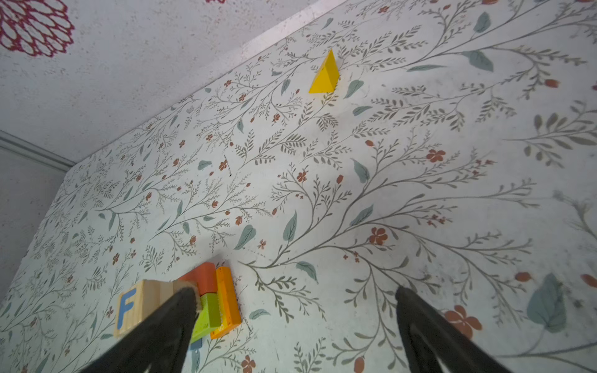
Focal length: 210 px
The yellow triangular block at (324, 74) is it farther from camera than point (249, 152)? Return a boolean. False
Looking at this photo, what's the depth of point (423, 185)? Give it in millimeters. 191mm.
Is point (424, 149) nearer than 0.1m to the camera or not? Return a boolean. False
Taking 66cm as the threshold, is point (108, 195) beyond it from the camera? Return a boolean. False
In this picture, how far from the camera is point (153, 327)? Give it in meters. 0.07m.
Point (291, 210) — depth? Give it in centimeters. 24cm.
